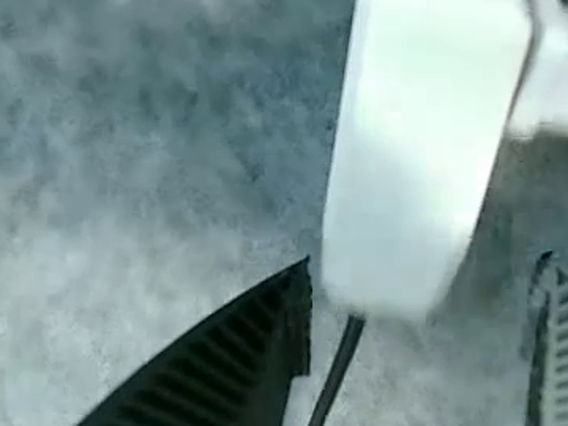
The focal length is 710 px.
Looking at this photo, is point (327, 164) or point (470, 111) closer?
point (470, 111)

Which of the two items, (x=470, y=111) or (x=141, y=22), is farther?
(x=141, y=22)

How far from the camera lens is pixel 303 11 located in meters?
0.14

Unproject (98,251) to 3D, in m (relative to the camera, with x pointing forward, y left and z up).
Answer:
(0.166, 0.041, -0.009)

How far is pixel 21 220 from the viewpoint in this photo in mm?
167

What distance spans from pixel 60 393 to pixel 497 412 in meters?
0.10

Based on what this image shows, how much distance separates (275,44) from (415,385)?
0.08 m

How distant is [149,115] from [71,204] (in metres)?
0.03

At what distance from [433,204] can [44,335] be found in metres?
0.11

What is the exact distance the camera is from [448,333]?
155mm

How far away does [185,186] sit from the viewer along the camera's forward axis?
0.16 metres

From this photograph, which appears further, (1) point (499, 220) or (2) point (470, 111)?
(1) point (499, 220)

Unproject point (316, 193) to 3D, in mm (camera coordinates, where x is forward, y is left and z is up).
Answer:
(150, -7, 4)

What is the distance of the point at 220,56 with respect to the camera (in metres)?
0.14

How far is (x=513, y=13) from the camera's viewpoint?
3.84 inches

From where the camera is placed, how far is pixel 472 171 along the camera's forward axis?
0.350ft

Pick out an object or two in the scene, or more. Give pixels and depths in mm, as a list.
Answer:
- white outlet socket (423, 111): 104 mm

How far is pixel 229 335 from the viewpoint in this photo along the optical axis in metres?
0.11
